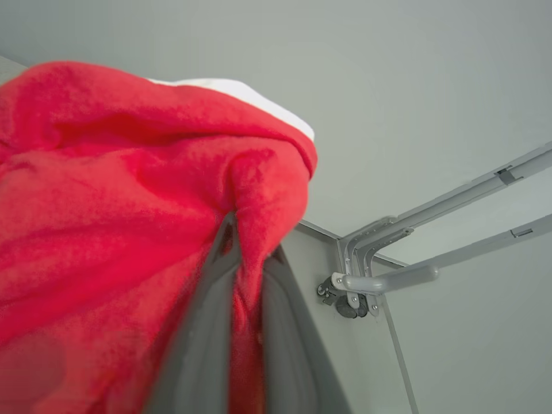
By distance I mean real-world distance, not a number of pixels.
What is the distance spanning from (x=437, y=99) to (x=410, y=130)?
7.5 cm

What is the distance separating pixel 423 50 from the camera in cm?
46.2

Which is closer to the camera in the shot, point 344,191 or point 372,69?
point 372,69

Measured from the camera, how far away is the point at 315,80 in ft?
1.640

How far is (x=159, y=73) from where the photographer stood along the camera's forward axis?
0.463 metres

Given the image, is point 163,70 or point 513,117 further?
point 513,117

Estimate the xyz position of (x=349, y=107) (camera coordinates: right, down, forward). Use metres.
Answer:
(0.138, -0.190, 0.545)

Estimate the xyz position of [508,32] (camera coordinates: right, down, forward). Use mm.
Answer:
(355, -267, 441)

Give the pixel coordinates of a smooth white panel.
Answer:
(238, 91)

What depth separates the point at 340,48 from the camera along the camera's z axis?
454mm

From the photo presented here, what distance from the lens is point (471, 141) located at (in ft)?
2.043

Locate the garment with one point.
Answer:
(84, 190)

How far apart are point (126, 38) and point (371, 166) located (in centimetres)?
55.7

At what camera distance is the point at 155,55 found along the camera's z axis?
1.440 ft

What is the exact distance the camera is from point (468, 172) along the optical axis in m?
0.694

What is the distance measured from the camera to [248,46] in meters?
0.443

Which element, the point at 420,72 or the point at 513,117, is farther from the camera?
the point at 513,117

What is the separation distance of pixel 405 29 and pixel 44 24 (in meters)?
0.548
